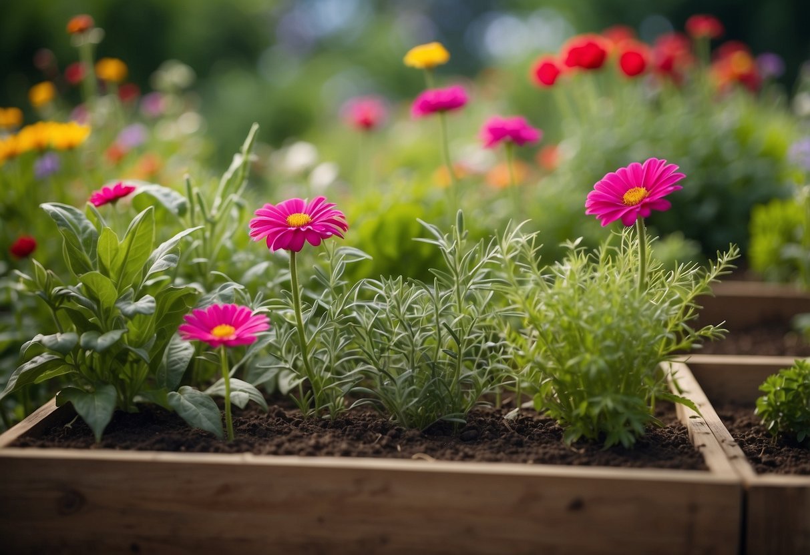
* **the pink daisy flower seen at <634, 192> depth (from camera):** 96.7 centimeters
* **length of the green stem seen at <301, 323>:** 13.8 centimeters
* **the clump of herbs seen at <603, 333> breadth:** 20.8 centimeters
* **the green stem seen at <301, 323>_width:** 0.6 centimeters
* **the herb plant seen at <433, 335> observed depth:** 103.7 centimeters
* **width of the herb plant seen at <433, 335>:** 13.9 centimeters
